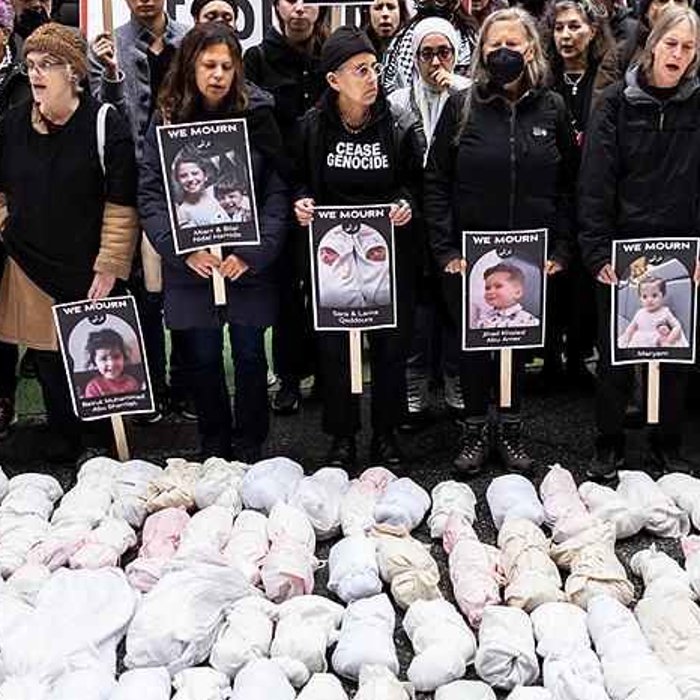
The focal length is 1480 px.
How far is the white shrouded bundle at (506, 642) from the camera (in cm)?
420.7
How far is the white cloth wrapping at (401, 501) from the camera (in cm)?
519.5
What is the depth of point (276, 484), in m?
5.32
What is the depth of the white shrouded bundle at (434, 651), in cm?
426.6
